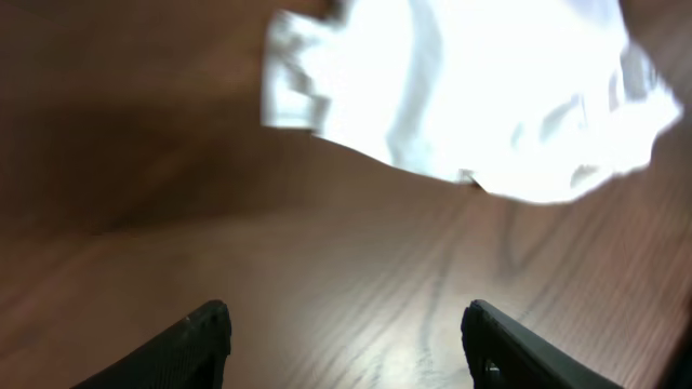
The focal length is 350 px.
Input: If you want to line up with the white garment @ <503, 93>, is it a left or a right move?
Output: right
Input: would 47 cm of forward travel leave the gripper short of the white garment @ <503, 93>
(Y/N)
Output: N
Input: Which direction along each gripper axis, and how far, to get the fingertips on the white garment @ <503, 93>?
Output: right: 11.9 cm, then up: 2.4 cm, then forward: 20.4 cm
